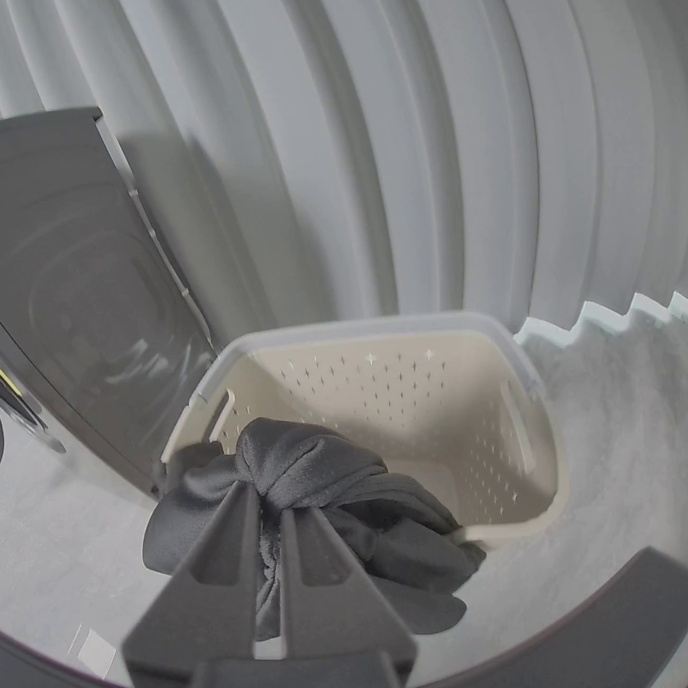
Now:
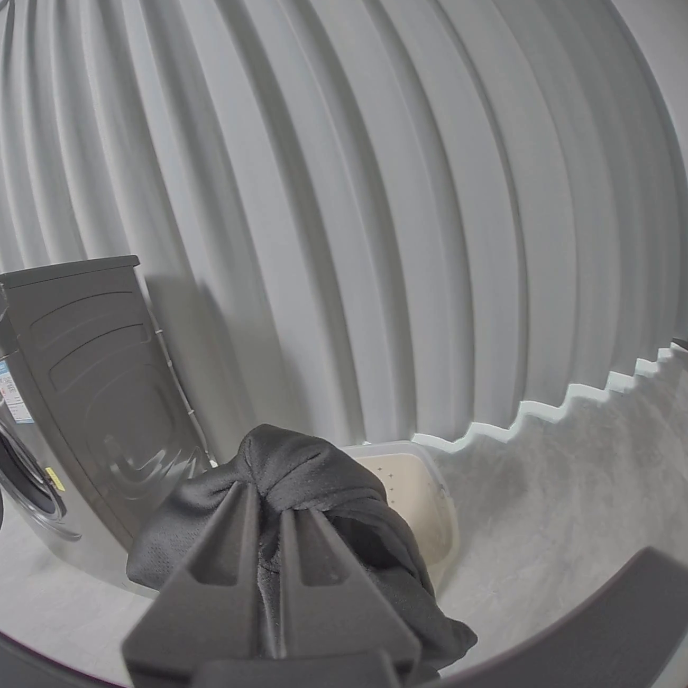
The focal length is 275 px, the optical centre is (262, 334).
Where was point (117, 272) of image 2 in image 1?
[70, 124]
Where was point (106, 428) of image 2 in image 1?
[62, 310]
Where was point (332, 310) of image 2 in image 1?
[359, 152]
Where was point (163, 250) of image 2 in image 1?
[137, 103]
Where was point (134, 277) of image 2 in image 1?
[96, 131]
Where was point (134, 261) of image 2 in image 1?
[95, 113]
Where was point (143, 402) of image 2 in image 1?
[114, 277]
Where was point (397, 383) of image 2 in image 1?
[445, 252]
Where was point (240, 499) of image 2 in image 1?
on the gripper
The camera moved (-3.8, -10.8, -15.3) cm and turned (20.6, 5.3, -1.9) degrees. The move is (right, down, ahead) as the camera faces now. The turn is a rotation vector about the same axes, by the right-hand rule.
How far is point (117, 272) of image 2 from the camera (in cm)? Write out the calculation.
Same point in image 1: (70, 124)
Lens distortion: too large to triangulate
Depth by eye ≈ 60.9 cm
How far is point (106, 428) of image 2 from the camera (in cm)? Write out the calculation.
Same point in image 1: (62, 310)
Lens distortion: too large to triangulate
Depth by eye ≈ 48.5 cm
